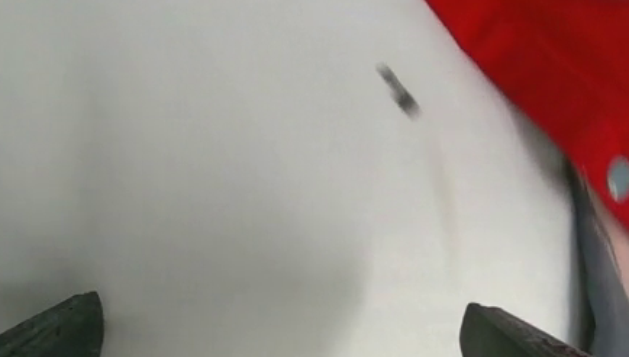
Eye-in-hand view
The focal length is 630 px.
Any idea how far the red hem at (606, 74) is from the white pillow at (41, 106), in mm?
191 millimetres
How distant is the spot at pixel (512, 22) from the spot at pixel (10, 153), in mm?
175 millimetres
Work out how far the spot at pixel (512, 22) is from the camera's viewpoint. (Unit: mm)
231 millimetres
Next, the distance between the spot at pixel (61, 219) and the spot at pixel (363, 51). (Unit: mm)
103 millimetres
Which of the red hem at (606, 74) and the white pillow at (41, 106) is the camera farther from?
the red hem
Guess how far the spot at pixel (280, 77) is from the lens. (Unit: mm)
173 millimetres
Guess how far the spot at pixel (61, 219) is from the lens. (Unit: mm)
136 millimetres
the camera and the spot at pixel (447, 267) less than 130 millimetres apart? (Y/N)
N
